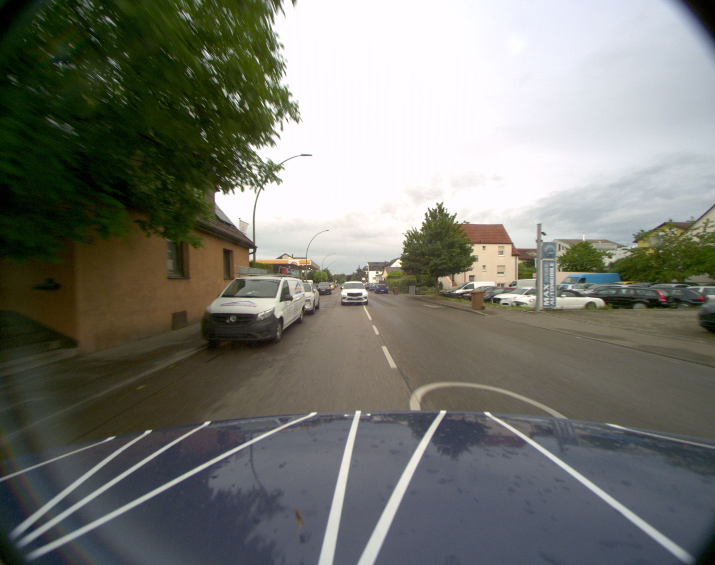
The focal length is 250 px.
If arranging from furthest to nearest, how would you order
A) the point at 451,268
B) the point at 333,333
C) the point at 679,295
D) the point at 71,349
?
the point at 451,268
the point at 679,295
the point at 333,333
the point at 71,349

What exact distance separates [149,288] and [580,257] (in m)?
54.4

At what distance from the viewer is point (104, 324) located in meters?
5.87

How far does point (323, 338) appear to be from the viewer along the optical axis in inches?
310

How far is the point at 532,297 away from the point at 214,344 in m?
16.7

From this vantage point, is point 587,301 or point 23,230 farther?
point 587,301

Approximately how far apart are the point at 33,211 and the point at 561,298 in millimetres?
18947

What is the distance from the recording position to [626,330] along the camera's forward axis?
891 cm

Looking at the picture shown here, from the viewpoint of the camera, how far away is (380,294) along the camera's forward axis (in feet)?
110

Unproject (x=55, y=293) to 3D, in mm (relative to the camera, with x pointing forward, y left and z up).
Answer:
(5136, 6213, -172)

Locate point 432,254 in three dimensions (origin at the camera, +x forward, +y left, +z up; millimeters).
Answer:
(27156, -7953, 3300)

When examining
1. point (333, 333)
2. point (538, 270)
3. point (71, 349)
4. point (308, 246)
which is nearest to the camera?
point (71, 349)

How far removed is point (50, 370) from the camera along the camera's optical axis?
4.79 meters

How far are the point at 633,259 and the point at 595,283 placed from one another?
3.68 metres

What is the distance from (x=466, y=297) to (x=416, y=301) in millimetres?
4122

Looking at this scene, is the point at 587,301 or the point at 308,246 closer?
the point at 587,301

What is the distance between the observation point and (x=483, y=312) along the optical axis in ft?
44.8

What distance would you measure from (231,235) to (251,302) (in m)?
7.65

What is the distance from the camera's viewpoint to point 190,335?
26.9ft

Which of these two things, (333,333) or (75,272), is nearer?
(75,272)

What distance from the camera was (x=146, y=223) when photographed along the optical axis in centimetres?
619

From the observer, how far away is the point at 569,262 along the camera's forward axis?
1657 inches

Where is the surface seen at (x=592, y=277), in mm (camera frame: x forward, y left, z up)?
(27264, -25407, 794)
